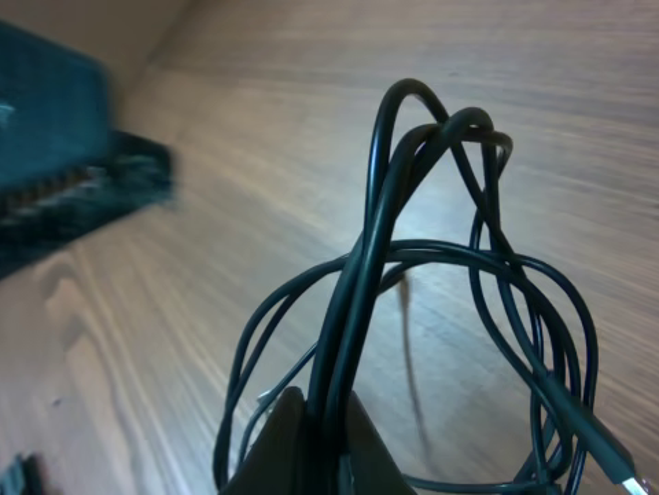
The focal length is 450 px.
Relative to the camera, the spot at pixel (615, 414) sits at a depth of 21.0 cm.
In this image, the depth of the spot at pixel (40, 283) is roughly 62.2 cm.
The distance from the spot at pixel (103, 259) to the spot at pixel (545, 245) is 49.5 cm.
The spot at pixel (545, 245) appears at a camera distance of 26.1 cm.
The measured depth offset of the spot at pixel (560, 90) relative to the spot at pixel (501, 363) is 5.0 cm.
